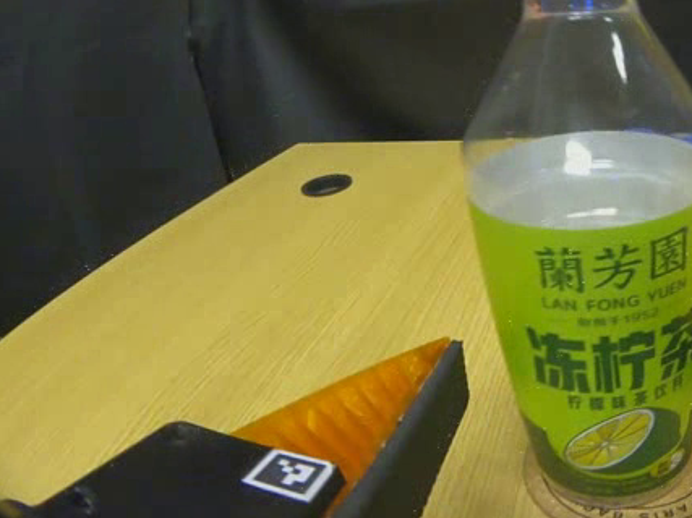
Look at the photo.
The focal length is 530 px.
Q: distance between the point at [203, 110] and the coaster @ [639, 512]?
Approx. 75.0 cm.
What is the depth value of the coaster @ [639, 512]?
Approx. 13.5 cm.
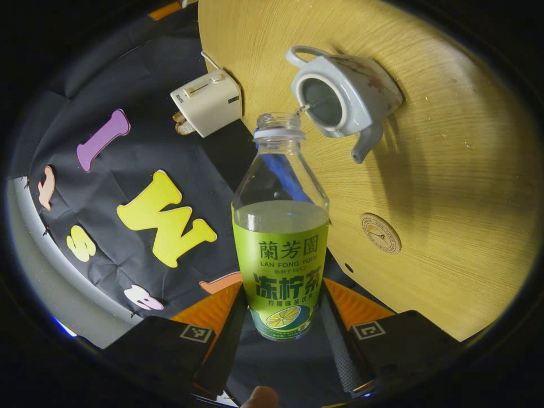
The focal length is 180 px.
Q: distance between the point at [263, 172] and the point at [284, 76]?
Approx. 22.4 cm.
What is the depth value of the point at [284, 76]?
Approx. 20.3 cm.
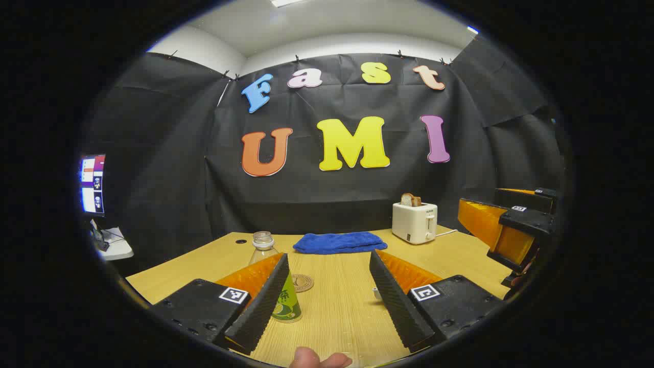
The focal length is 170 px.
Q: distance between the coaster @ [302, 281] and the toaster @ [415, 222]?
Approx. 39.8 cm.
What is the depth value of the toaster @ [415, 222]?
Approx. 47.3 cm.
